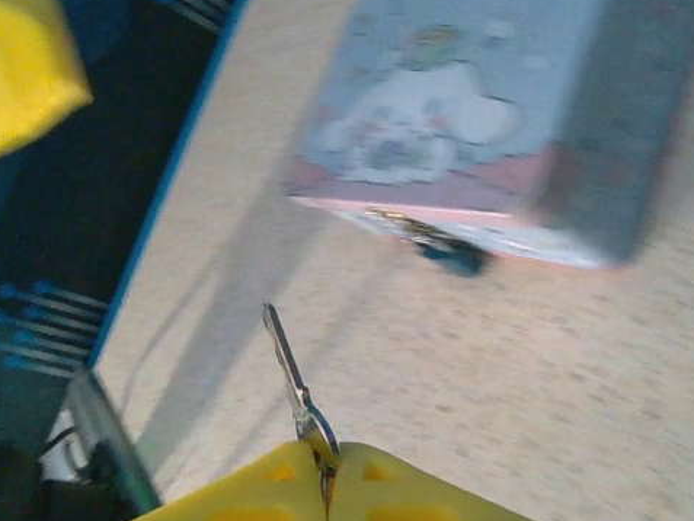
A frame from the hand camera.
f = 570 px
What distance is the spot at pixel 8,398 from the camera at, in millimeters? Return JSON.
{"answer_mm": 757}

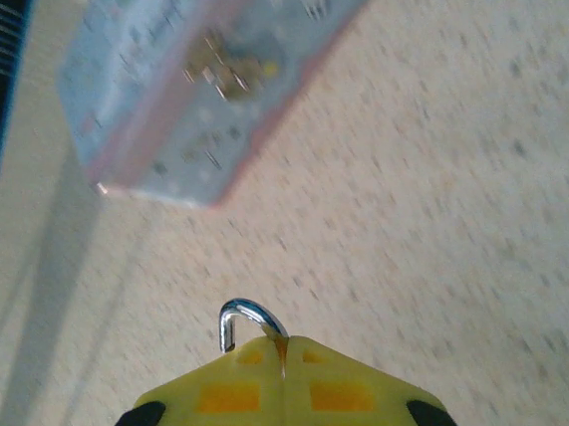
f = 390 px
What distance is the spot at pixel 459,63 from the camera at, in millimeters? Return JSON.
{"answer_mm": 160}

